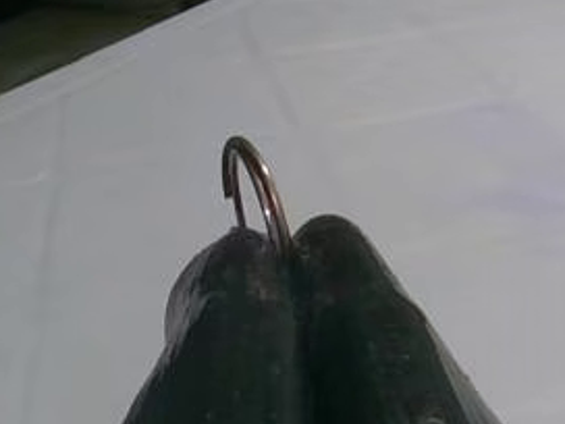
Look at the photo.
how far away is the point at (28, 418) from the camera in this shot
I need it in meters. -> 0.230 m
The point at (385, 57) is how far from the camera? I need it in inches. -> 19.2 in
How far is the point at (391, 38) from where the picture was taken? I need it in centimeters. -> 51.8 cm
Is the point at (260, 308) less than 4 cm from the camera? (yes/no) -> no
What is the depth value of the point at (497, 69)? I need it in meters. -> 0.464 m
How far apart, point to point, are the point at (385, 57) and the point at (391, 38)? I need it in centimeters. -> 3.6 cm
